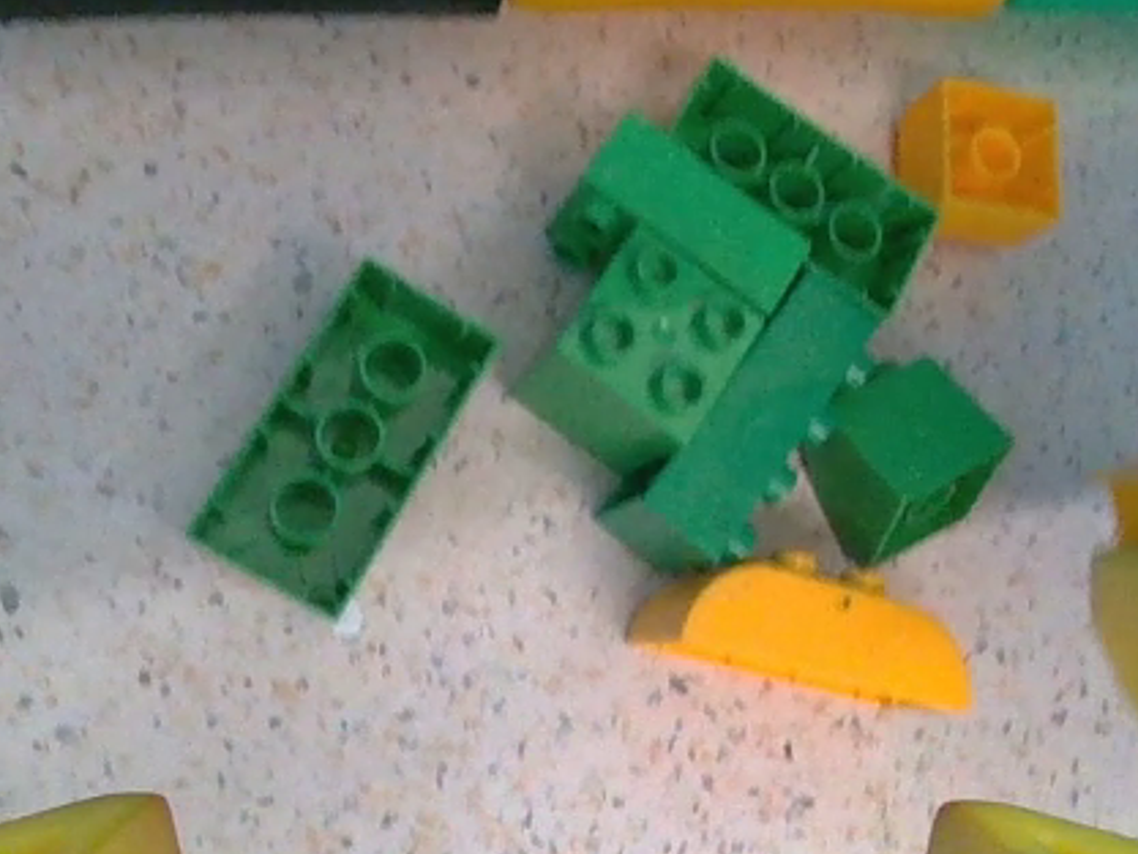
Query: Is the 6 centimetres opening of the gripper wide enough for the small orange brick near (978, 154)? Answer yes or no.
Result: yes
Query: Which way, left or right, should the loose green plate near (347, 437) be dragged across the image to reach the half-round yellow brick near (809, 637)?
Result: right
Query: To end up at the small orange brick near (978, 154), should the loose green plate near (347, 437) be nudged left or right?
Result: right
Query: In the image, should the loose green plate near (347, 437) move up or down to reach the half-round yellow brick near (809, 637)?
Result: down
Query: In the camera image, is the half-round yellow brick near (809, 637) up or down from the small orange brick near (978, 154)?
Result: down
